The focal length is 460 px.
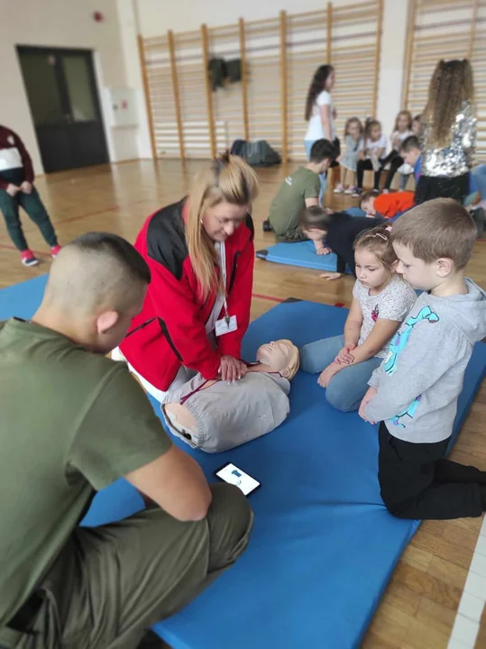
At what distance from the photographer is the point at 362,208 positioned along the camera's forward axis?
404 centimetres

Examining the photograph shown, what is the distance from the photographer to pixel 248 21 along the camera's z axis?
8438mm

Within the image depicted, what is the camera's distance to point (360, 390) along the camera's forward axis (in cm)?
180

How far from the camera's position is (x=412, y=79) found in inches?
287

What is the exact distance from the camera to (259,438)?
1781 millimetres

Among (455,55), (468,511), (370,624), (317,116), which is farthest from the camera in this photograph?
(455,55)

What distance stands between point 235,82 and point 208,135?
125 centimetres

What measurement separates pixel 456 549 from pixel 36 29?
1033 centimetres

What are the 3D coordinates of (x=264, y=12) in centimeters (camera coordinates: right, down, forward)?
(39, -558, 821)

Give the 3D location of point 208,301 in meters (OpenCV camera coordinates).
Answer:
(-0.14, -0.09, 1.86)

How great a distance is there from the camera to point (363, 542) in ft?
4.40

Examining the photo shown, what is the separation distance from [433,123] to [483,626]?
119 inches

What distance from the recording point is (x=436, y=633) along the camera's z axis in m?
1.15

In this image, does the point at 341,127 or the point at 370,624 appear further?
the point at 341,127

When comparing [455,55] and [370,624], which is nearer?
[370,624]

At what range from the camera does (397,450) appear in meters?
1.40

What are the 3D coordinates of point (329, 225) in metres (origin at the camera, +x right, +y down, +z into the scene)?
(0.58, -0.66, 3.09)

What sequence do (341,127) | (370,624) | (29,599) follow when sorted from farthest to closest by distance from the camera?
(341,127) → (370,624) → (29,599)

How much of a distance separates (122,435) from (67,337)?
0.23 m

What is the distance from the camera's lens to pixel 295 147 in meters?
8.91

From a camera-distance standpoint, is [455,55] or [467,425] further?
[455,55]

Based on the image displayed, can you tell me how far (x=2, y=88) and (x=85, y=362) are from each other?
9329 mm

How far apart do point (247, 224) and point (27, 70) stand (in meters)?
9.01
